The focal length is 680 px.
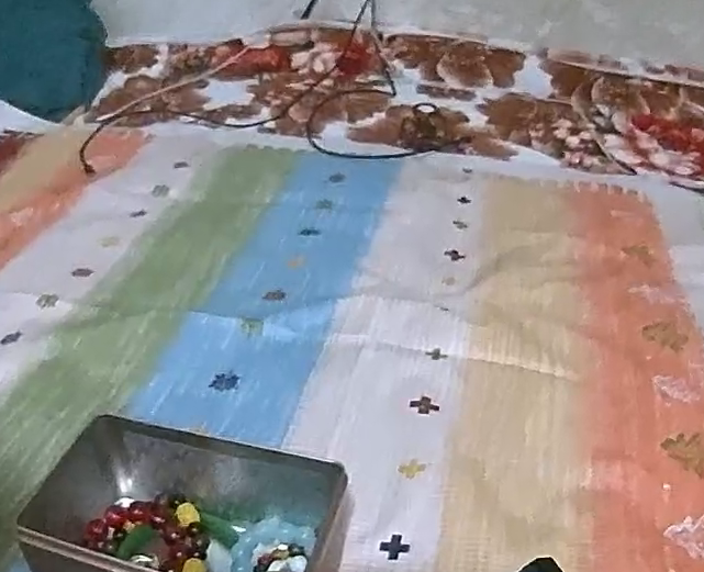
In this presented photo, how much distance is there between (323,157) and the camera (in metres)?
0.827

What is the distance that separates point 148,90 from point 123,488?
2.733 feet

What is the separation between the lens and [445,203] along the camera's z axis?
0.728 metres

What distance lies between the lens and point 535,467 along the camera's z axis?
0.404m

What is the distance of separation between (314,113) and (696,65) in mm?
658

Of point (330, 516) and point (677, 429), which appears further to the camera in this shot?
point (677, 429)

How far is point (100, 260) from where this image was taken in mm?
615

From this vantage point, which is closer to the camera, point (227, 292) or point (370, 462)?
point (370, 462)

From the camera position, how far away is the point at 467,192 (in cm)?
75.7

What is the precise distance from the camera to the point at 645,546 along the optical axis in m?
0.353

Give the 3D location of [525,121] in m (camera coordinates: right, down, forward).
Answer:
(0.251, -0.240, 0.933)

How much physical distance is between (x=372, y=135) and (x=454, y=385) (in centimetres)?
52.4

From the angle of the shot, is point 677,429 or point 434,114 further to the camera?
point 434,114

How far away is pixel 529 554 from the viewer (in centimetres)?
34.7

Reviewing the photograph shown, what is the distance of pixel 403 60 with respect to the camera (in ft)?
3.523

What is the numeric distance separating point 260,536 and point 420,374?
0.585 ft

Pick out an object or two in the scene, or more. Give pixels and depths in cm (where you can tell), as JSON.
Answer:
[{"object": "striped cloth", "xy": [594, 390], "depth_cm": 46.9}, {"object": "bracelets", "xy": [204, 544]}]

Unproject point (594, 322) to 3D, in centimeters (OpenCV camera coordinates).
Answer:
(20.4, 2.5, 54.2)
